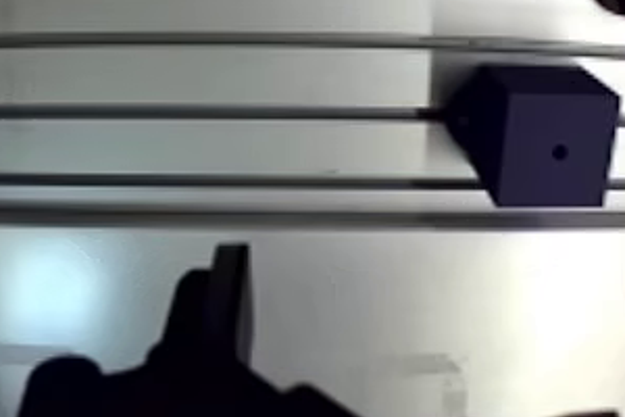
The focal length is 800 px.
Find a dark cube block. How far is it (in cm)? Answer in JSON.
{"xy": [528, 113], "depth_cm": 46.3}
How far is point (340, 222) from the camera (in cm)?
55.7
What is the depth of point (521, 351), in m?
0.607
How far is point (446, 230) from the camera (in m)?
0.561
